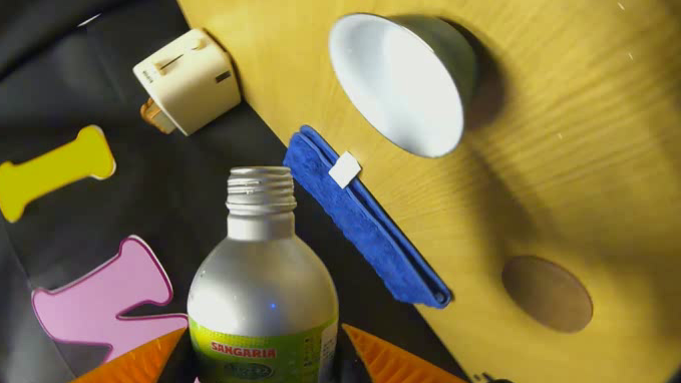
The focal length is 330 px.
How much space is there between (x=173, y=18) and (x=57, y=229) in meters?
0.517

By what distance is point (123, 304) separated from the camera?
35.7cm

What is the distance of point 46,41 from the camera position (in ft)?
1.150

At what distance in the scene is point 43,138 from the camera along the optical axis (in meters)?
0.411

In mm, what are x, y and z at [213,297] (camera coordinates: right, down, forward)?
(-40, 40, 93)

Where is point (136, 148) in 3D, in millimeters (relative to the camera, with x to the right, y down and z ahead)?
(-325, -80, 438)

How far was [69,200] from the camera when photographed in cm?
39.2

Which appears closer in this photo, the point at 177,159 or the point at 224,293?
the point at 224,293

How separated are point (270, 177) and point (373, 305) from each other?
406 millimetres

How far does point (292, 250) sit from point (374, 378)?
5.8 centimetres

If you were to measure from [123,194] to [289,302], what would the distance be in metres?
0.451

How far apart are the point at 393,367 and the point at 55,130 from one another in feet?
2.223

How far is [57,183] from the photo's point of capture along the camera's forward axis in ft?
1.294

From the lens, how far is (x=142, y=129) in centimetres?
44.8

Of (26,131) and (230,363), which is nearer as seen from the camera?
(230,363)

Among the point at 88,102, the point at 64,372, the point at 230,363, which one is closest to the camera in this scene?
the point at 230,363

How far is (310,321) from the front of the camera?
97 mm

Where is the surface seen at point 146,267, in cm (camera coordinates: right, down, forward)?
(-26.7, 12.5, 38.0)

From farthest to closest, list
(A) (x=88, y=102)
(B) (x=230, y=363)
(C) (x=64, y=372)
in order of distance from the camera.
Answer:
1. (A) (x=88, y=102)
2. (C) (x=64, y=372)
3. (B) (x=230, y=363)

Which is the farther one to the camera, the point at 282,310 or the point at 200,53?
the point at 200,53

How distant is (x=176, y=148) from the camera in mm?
449

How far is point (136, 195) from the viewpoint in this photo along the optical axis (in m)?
0.418

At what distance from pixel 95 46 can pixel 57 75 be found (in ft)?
0.330
